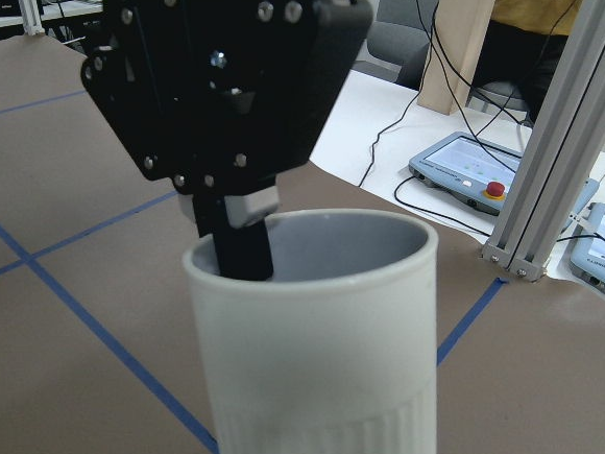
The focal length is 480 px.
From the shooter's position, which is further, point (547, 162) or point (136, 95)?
point (547, 162)

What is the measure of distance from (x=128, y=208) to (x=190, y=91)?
0.488m

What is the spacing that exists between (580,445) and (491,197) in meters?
0.510

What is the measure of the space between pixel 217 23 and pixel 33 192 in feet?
1.910

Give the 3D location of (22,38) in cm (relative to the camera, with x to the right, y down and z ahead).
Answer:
(-67.8, -45.7, 114.9)

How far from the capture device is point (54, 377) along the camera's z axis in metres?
0.411

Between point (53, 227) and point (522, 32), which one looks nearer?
point (53, 227)

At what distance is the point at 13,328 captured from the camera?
0.450m

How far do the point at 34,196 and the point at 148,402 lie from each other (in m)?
0.367

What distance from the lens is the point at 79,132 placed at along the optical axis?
2.556 ft

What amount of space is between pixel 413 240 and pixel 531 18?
1.488 m

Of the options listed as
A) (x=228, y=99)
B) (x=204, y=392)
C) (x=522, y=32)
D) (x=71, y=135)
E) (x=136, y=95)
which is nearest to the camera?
(x=228, y=99)

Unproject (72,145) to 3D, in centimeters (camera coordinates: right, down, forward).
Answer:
(-35.8, -12.7, 74.2)

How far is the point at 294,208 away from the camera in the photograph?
2.126 feet

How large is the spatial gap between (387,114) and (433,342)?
108.4cm

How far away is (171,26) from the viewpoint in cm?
16.1

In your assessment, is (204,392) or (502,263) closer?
(204,392)

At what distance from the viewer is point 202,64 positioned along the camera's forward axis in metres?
0.160

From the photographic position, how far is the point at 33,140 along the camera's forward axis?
2.446 ft

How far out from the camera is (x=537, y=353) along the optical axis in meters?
0.476

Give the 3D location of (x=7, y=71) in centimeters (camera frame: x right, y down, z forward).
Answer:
(-60.2, -31.8, 97.0)

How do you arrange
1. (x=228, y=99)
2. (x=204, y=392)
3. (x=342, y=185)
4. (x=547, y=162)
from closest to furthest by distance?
(x=228, y=99), (x=204, y=392), (x=547, y=162), (x=342, y=185)

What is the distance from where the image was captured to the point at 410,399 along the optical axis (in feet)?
0.560
